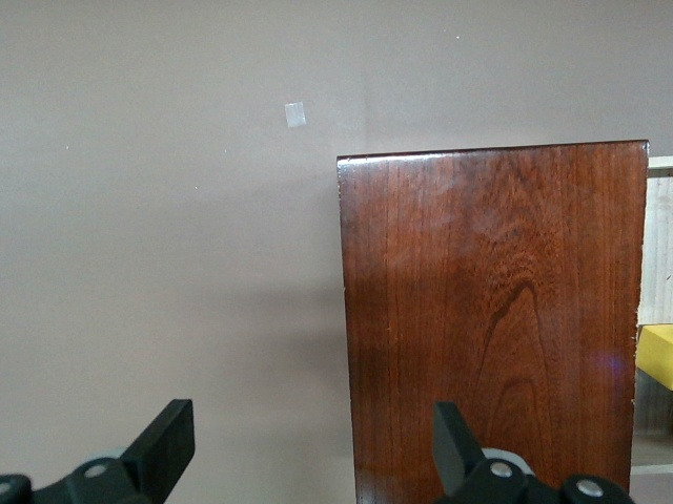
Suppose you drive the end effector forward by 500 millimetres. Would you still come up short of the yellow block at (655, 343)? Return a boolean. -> false
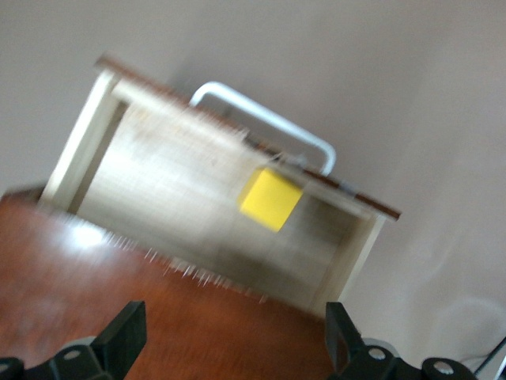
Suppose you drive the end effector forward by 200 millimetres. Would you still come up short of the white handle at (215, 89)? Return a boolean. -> true
